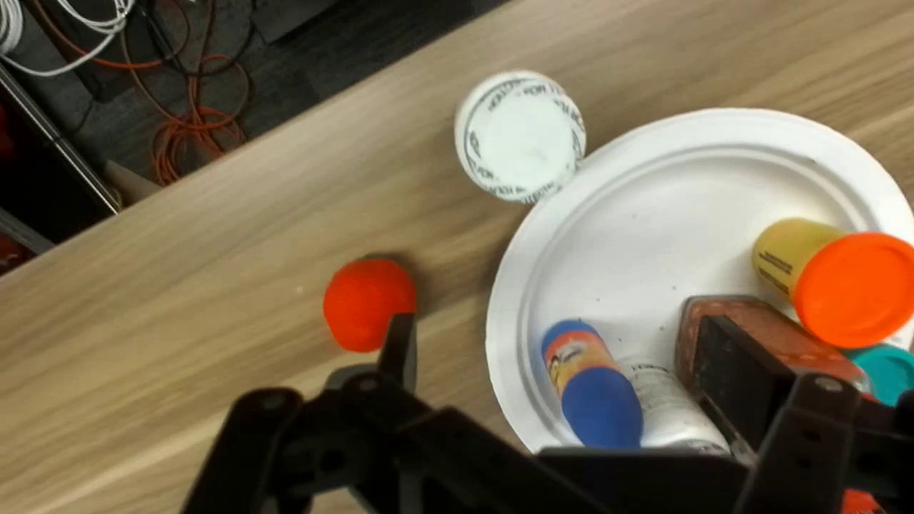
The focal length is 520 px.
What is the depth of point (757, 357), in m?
0.129
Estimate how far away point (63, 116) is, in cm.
127.9
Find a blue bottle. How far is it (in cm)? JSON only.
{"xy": [601, 407], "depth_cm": 21.7}
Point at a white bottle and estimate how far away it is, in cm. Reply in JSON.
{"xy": [680, 427], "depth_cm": 23.3}
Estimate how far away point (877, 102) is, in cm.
25.1
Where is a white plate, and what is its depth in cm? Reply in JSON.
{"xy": [633, 243], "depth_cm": 27.0}
